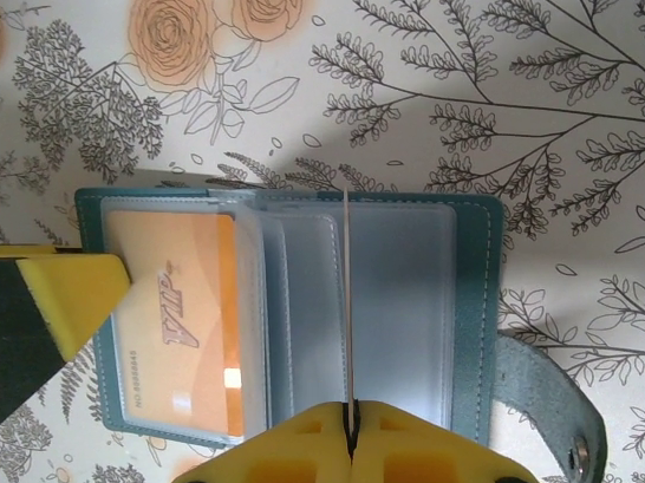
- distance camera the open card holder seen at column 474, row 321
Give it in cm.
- 13.2cm or so.
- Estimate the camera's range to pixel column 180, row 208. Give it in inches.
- Somewhere near 6.6in.
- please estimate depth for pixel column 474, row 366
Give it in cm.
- Pixel column 474, row 366 sits about 13.5cm away.
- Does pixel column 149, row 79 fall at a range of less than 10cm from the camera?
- no
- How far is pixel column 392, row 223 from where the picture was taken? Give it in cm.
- Its depth is about 13.5cm.
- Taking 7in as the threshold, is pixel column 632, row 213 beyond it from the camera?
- no
